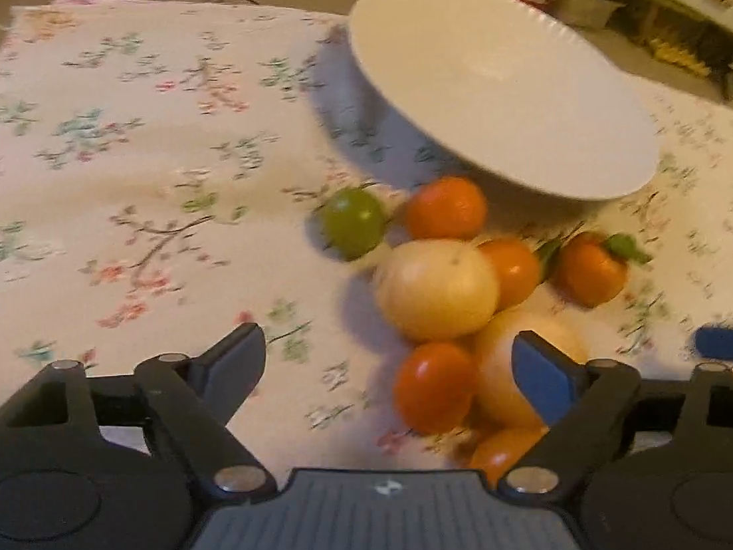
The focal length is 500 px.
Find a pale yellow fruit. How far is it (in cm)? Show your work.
Location: (434, 289)
Edge pixels: (374, 294), (498, 285)
Size in pixels = sqrt((498 - 374)^2 + (294 - 285)^2) = 124 px
Actual size ≈ 4.9 cm
Depth = focal length * actual size / size in pixels = 500 * 4.9 / 124 = 19.8 cm
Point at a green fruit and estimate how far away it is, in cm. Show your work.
Location: (353, 217)
Edge pixels: (328, 243), (378, 200)
Size in pixels = sqrt((378 - 328)^2 + (243 - 200)^2) = 66 px
Actual size ≈ 2.9 cm
Depth = focal length * actual size / size in pixels = 500 * 2.9 / 66 = 22.0 cm
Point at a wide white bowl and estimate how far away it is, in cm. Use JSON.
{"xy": [486, 73], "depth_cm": 33.5}
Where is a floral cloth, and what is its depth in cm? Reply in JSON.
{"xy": [135, 169], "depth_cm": 21.2}
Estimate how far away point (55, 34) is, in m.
0.257
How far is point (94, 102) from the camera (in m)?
0.232
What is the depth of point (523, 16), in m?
0.354
